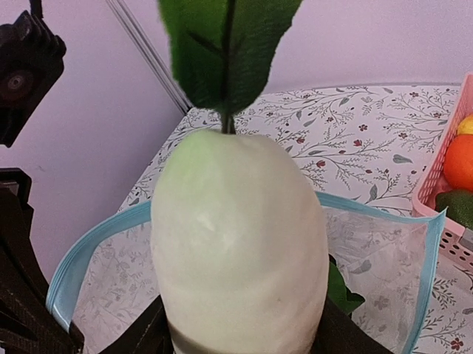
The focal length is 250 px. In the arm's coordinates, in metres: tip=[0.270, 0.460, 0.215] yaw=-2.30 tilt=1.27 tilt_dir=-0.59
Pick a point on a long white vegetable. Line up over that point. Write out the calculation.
Long white vegetable: pixel (239, 237)
Where the gripper would land: (240, 304)
Error right in the picture ≈ 0.023 m
Error up in the picture ≈ -0.001 m
Picture right, in the arm's axes = (cos(yaw), sin(yaw)) = (cos(-2.30), sin(-2.30)) = (-0.666, -0.746)
Picture up, in the arm's axes = (-sin(yaw), cos(yaw)) = (0.746, -0.666)
Move = error right × picture right + error up × picture up = 0.023 × (-0.666, -0.746) + (-0.001) × (0.746, -0.666) = (-0.016, -0.016) m
Target = tip + move = (0.270, 0.460) + (-0.016, -0.016) = (0.254, 0.444) m
Distance to move = √((-0.016)² + (-0.016)²) = 0.023 m
Already lined up (within 0.02 m)? 0.023 ≥ 0.02, so no
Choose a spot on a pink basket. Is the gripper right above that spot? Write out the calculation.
Pink basket: pixel (432, 175)
Where the gripper would land: (240, 304)
Error right in the picture ≈ 0.174 m
Error up in the picture ≈ 0.129 m
Picture right, in the arm's axes = (cos(yaw), sin(yaw)) = (cos(-2.30), sin(-2.30)) = (-0.666, -0.746)
Picture up, in the arm's axes = (-sin(yaw), cos(yaw)) = (0.746, -0.666)
Move = error right × picture right + error up × picture up = 0.174 × (-0.666, -0.746) + 0.129 × (0.746, -0.666) = (-0.020, -0.216) m
Target = tip + move = (0.270, 0.460) + (-0.020, -0.216) = (0.250, 0.244) m
Distance to move = √((-0.020)² + (-0.216)²) = 0.217 m
Lined up (within 0.02 m)? 0.217 ≥ 0.02, so no
